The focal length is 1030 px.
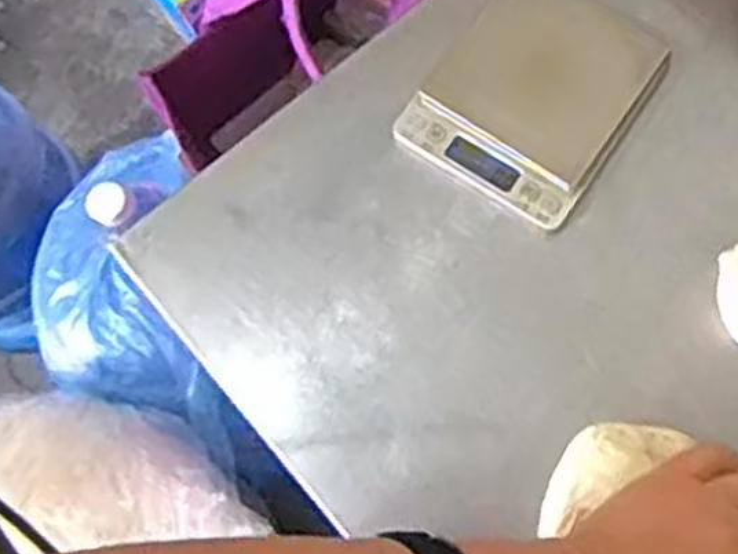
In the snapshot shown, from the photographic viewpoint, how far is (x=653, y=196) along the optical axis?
1.743 ft

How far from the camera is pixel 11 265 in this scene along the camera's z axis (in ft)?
3.882

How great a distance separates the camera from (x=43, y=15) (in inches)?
62.53

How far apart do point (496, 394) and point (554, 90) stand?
16.1cm

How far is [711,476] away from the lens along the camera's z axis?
44.2 centimetres

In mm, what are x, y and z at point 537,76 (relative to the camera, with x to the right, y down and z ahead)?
(91, -107, 535)

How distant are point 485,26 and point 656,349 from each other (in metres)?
0.196

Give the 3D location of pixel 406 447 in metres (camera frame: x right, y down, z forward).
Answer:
(0.022, 0.080, 0.516)

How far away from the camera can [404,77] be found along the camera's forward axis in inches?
22.05

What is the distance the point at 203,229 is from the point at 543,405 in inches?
7.79

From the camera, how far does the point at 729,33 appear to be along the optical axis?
544 mm

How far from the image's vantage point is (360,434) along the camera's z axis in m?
0.521

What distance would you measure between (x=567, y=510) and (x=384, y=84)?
0.799ft

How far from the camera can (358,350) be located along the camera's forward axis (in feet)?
1.743

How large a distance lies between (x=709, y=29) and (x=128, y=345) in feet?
2.044

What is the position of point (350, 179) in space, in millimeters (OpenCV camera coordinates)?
(-7, -53, 558)

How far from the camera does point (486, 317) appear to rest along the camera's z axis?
0.524 m

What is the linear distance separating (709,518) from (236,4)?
19.14 inches
